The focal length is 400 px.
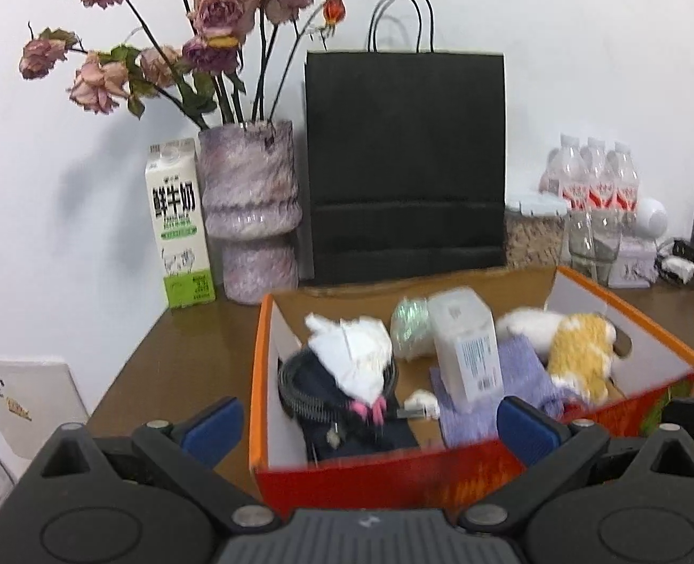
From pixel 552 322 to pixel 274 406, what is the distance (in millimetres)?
258

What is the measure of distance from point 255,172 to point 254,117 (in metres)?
0.069

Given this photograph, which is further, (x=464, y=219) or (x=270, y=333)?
(x=464, y=219)

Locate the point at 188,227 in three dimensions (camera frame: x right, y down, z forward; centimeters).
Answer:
(-21.8, -7.6, 51.4)

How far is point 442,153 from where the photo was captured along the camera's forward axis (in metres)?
0.475

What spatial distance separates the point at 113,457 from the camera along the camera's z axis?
0.080 m

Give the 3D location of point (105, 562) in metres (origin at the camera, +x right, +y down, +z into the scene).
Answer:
(-0.037, 0.040, 0.039)

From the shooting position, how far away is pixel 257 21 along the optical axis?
381 millimetres

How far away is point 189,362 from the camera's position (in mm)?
408

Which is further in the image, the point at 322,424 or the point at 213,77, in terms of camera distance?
the point at 213,77

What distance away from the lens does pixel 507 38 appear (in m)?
0.510

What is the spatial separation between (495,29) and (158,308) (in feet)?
2.416

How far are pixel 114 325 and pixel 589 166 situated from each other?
901mm

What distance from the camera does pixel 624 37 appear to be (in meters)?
0.491

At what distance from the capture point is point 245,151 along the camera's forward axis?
452mm

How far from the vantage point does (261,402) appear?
0.745 feet

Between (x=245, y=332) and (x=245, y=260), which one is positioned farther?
(x=245, y=260)

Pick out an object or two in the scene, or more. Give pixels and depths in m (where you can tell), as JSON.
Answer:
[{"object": "brown wooden bench", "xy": [172, 350], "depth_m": 0.432}, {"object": "open orange-edged cardboard box", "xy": [375, 473], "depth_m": 0.182}, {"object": "coiled black cable", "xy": [303, 390]}, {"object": "lilac knitted cloth", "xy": [521, 380]}, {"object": "white rectangular plastic container", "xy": [465, 353], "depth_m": 0.271}, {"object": "crumpled white tissue", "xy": [356, 358], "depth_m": 0.261}]
